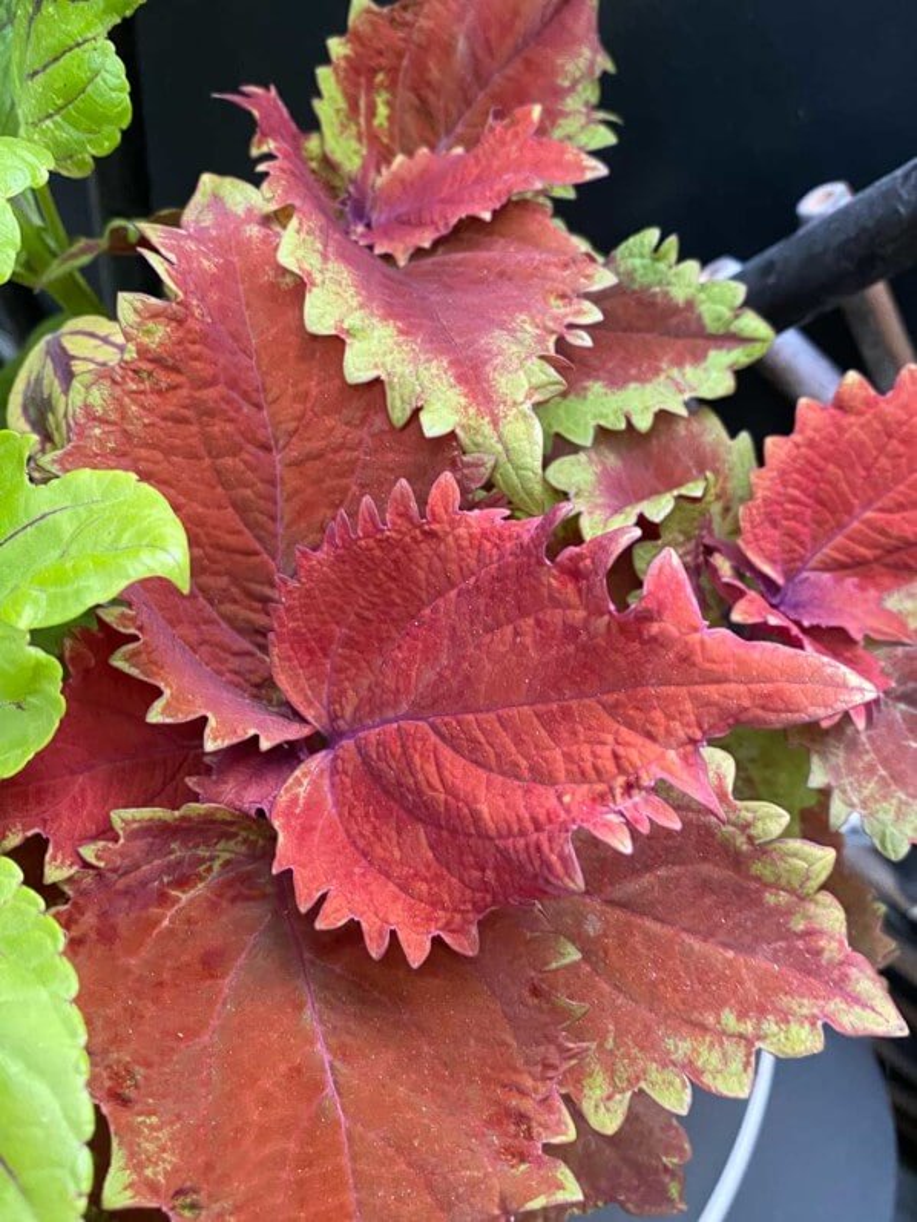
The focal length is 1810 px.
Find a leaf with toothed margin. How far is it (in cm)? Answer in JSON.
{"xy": [497, 710], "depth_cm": 30.1}
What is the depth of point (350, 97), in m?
0.399
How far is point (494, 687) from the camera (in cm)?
30.2
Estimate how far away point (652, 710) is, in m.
0.288
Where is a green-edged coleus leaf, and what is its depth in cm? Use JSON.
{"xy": [439, 310], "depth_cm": 35.7}
